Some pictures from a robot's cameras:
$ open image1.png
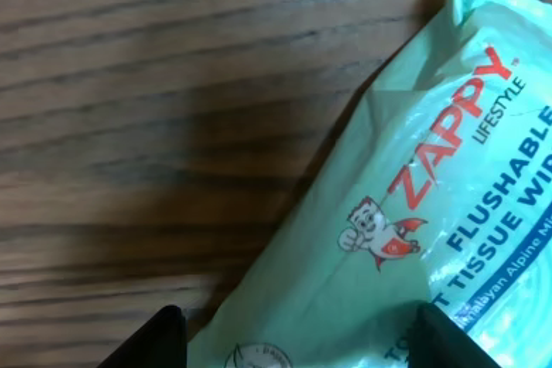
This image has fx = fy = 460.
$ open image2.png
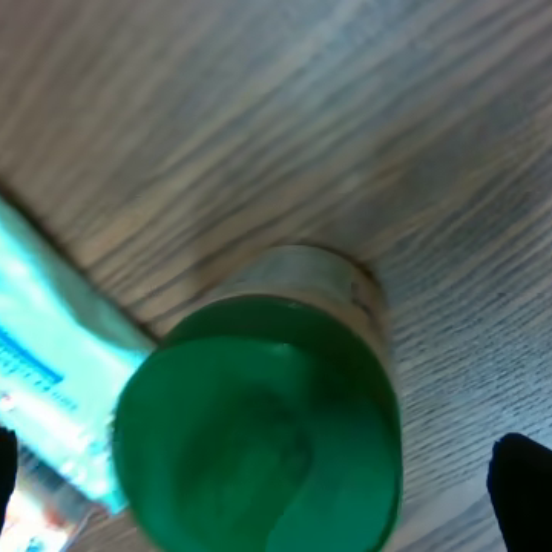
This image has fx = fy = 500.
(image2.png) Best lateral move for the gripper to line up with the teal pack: left.
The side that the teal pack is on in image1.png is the right.
